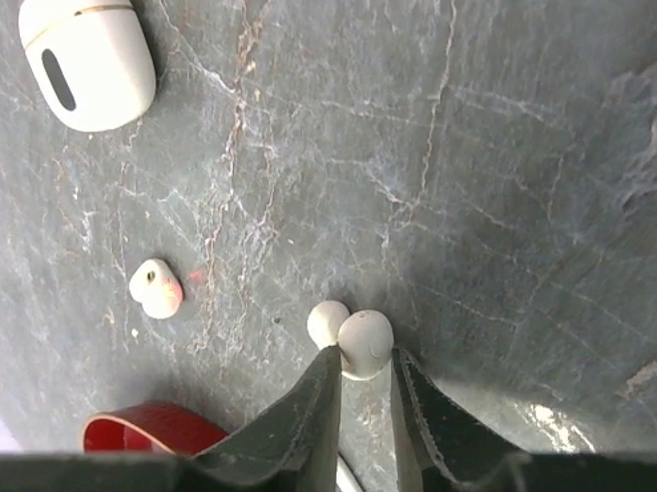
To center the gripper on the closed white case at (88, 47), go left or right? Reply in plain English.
Horizontally, the closed white case at (88, 47) is offset from the gripper to the left.
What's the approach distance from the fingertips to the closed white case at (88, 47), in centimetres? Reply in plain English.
To be level with the closed white case at (88, 47), the gripper must still advance 7.0 centimetres.
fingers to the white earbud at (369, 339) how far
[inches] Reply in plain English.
Right now, the white earbud at (369, 339) is 0.2 inches from the gripper tips.
